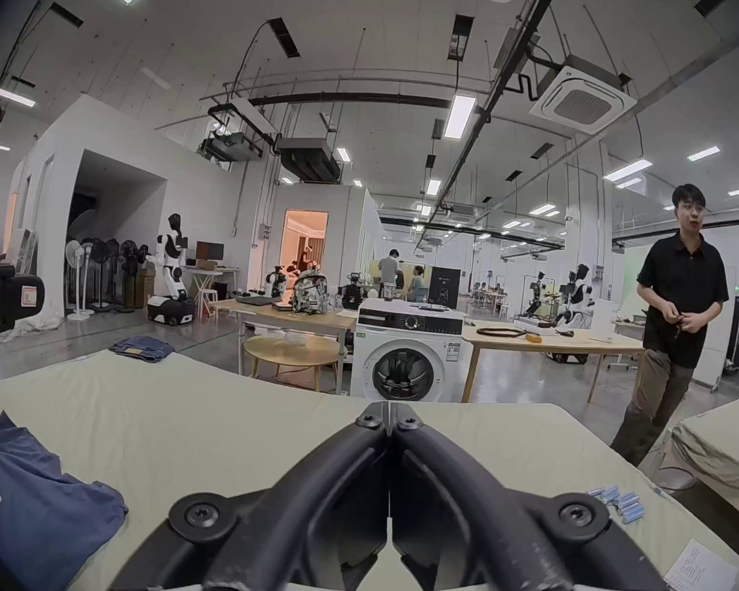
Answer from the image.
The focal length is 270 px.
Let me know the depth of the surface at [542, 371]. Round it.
It's about 10 ft away.
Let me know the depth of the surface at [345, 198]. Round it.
It's about 21 ft away.
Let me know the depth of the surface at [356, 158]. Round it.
It's about 28 ft away.
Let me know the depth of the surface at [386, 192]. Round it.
It's about 29 ft away.
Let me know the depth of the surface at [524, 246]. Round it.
It's about 24 ft away.
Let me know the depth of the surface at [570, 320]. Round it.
It's about 11 ft away.
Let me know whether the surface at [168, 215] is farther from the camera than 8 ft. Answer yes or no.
Yes
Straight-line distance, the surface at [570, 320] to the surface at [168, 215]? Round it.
About 24 ft, straight-line.
